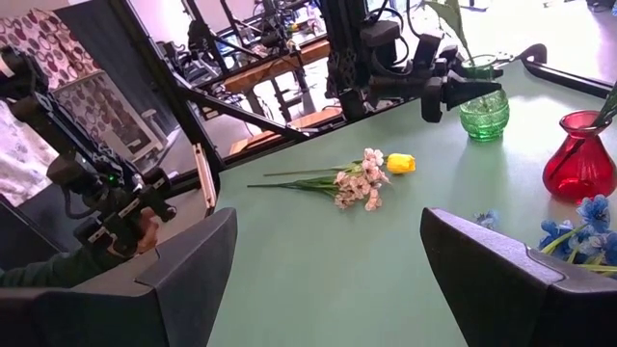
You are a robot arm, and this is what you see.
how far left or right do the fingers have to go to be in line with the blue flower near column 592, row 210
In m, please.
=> Best guess: 0.219 meters right.
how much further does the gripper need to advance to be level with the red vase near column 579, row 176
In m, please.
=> About 0.237 meters along the axis.
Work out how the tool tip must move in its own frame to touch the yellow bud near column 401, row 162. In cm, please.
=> Shift 14.4 centimeters right, 11.4 centimeters down and 39.6 centimeters forward.
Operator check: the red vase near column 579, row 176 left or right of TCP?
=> Right, as far as I can tell.
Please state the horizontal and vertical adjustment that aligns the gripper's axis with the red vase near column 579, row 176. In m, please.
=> To line the gripper up with the red vase near column 579, row 176 in its own frame, it should move 0.303 meters right and 0.076 meters down.
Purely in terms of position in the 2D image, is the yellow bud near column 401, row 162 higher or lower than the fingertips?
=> The yellow bud near column 401, row 162 is higher in the 2D image.
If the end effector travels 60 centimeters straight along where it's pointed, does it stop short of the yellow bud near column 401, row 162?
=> No.
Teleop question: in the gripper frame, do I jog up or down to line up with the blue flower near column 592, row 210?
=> Go down.
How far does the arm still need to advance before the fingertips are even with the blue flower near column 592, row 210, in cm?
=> About 12.8 centimeters, forward only.
